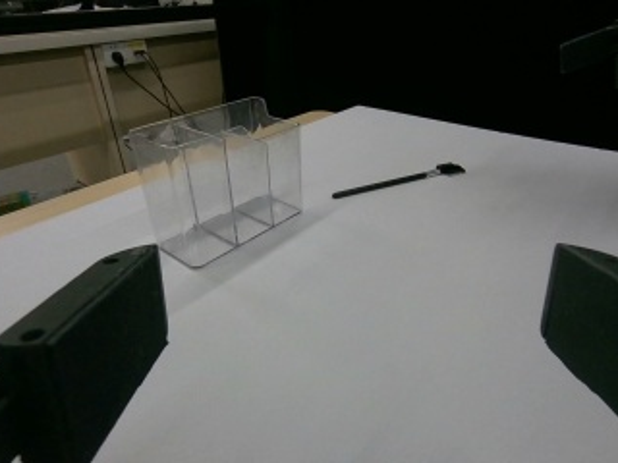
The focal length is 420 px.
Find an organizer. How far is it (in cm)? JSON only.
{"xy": [217, 155], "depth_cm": 30.1}
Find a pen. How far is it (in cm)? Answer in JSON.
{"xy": [447, 168], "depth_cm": 47.8}
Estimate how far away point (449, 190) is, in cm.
44.4
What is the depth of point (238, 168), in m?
0.321
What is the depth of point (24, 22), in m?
0.935
